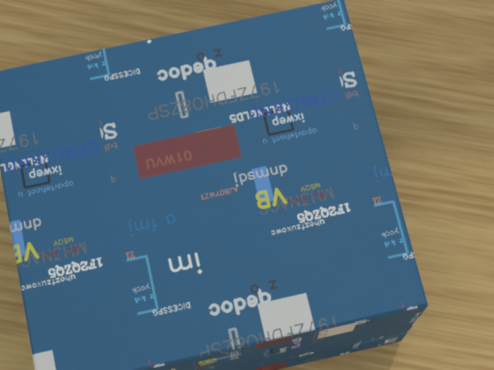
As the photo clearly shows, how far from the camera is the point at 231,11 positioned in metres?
0.50

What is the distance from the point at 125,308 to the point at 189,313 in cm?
2.1

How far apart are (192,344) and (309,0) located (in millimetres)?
183

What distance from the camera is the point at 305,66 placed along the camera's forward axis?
40.8cm

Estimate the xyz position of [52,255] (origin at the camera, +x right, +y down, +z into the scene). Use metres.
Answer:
(-0.065, 0.024, 0.390)

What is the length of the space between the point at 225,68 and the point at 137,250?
72 millimetres

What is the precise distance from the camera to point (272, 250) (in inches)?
15.34

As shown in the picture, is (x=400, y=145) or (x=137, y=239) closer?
(x=137, y=239)

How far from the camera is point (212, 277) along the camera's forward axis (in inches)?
15.24

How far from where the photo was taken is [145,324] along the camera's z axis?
383 mm

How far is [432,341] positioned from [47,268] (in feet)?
0.52

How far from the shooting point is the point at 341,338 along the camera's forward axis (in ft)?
1.36

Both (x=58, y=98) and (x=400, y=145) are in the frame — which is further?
(x=400, y=145)

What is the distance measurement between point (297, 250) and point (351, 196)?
26mm

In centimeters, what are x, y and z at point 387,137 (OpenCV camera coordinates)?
(5.8, -2.0, 48.3)

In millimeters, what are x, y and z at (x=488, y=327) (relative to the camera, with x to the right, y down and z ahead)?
(95, 56, 460)

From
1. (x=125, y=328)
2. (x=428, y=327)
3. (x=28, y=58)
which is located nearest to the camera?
(x=125, y=328)

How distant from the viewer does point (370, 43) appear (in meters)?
0.49

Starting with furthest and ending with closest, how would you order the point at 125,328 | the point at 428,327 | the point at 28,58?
the point at 28,58
the point at 428,327
the point at 125,328

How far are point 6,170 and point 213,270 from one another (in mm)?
79

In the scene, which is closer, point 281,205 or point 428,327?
point 281,205

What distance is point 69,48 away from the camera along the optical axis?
49.5 cm

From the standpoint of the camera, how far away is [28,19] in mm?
499
